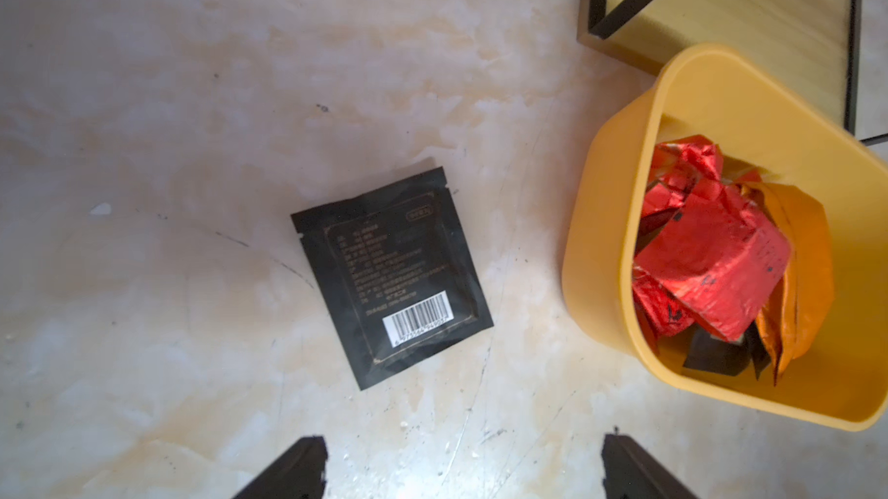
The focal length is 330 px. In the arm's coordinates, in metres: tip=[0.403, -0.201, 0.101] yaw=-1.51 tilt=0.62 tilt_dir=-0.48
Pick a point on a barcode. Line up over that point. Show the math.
Barcode: at (423, 316)
Spot straight below the gripper: (404, 375)
Error right in the image ≈ 0.009 m
Error up in the image ≈ 0.030 m
Image right, in the arm's axes = (cos(yaw), sin(yaw)) = (cos(-1.51), sin(-1.51)) = (0.061, -0.998)
Image up, in the arm's axes = (-sin(yaw), cos(yaw)) = (0.998, 0.061)
Move = error right × image right + error up × image up = 0.009 × (0.061, -0.998) + 0.030 × (0.998, 0.061) = (0.030, -0.007) m
Target = tip + move = (0.403, -0.201) + (0.030, -0.007) = (0.433, -0.208) m
Length of the move = √(0.030² + (-0.007)²) = 0.031 m
Lined up before moving (within 0.02 m)? 0.031 ≥ 0.02, so no
